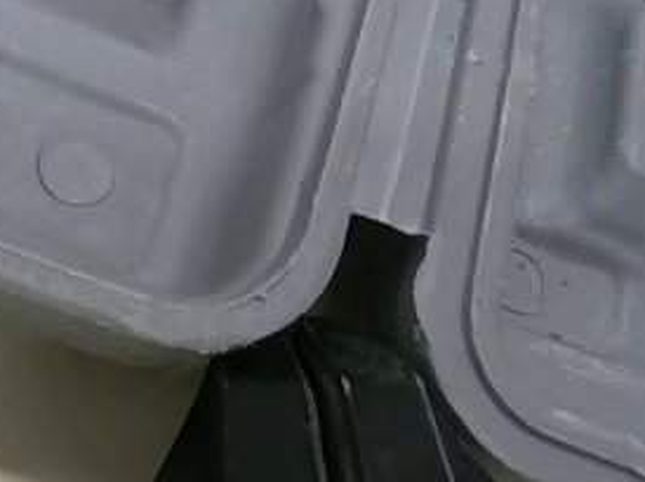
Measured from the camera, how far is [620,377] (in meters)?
0.095

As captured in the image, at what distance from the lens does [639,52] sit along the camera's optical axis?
0.404ft

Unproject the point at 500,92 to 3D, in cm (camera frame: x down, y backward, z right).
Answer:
(-1.6, -10.1, 1.9)

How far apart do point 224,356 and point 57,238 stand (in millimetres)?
23

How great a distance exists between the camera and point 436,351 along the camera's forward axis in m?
0.083

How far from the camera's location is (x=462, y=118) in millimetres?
98

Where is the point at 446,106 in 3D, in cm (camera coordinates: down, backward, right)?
(-1.4, -9.8, 1.3)

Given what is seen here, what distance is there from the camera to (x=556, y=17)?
120 mm

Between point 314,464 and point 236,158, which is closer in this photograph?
point 314,464

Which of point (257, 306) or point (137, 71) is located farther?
point (137, 71)

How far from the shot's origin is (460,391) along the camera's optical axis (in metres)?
0.082

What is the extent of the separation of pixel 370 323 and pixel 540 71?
0.043 metres

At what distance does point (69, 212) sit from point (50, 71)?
1.6 cm

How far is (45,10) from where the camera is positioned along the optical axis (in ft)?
0.313

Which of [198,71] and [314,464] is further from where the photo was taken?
[198,71]

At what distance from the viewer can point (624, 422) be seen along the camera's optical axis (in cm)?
9.2

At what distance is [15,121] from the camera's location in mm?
92

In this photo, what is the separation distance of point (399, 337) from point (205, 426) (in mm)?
22

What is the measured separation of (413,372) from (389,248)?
13 mm

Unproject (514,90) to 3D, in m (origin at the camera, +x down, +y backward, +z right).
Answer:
(-0.016, -0.100, 0.020)
